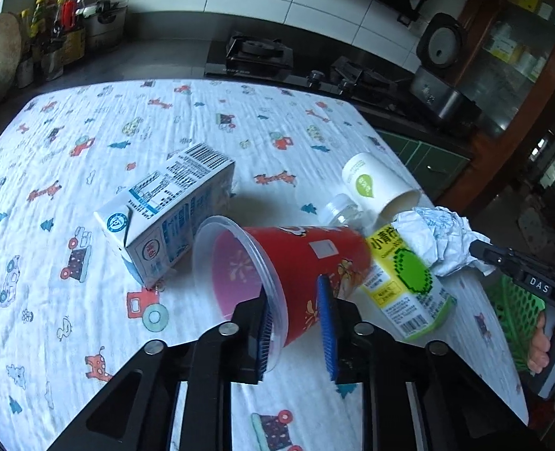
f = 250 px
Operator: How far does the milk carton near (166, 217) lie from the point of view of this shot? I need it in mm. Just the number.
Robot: 146
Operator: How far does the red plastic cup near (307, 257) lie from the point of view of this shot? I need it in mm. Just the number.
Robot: 125
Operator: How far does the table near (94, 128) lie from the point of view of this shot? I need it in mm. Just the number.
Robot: 265
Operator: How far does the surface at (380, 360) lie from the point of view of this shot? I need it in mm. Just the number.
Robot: 60
